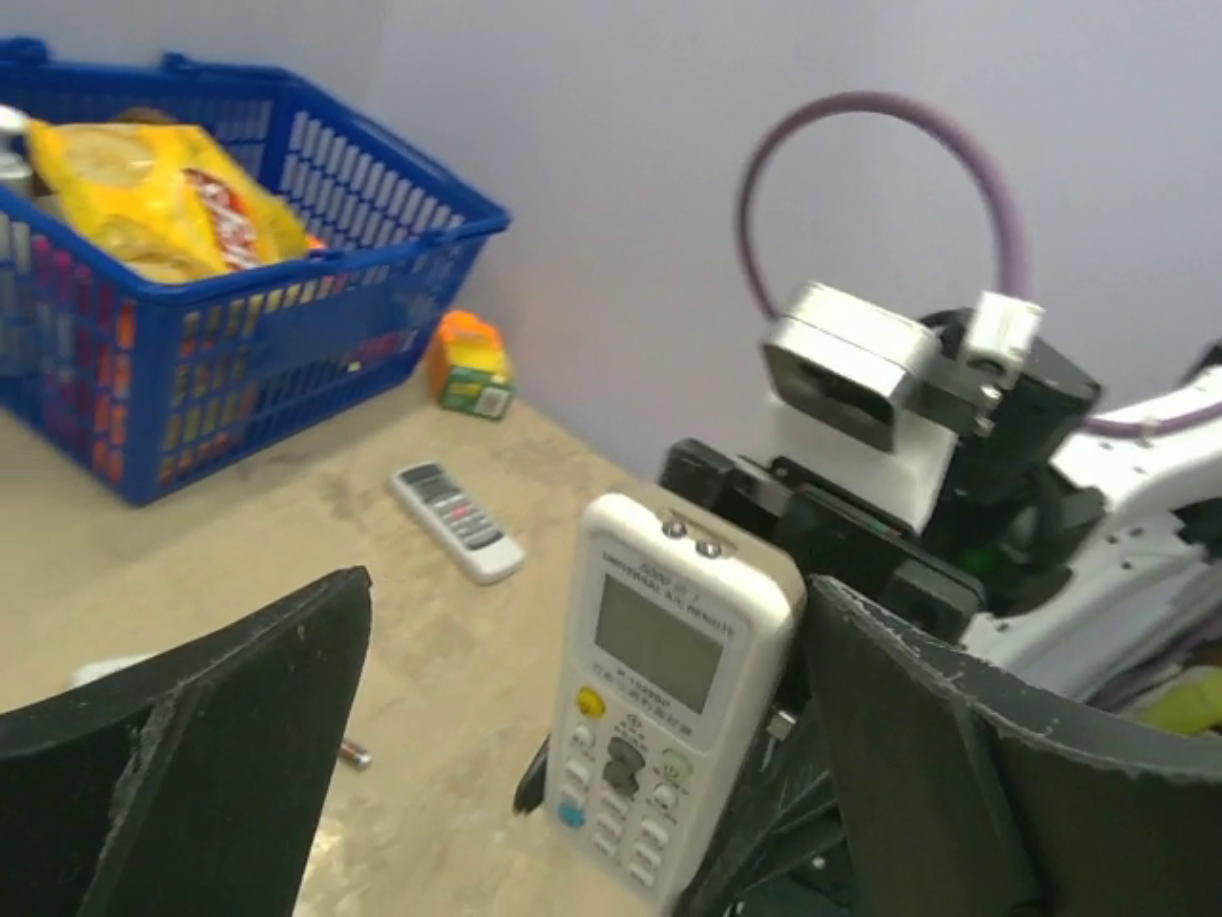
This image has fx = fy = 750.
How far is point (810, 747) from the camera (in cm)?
20.3
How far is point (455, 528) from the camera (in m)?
0.636
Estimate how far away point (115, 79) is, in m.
0.575
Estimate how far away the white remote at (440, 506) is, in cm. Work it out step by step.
Physical span: about 13.6 cm
Endpoints: (403, 468), (507, 574)
Span in the image = sqrt((507 - 403)^2 + (574 - 468)^2) = 148 px
Depth = focal length * physical span / span in the image = 750 * 13.6 / 148 = 68.9 cm
